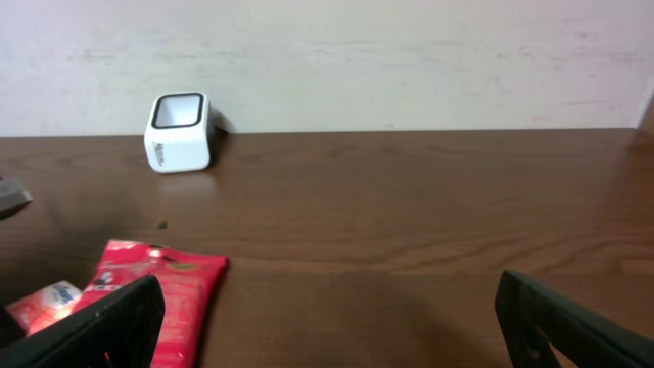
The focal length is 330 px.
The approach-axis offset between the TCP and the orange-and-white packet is 11.7 centimetres.
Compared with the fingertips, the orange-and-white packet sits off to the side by 21.6 centimetres to the left.
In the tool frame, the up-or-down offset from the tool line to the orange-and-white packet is 12.2 centimetres down.
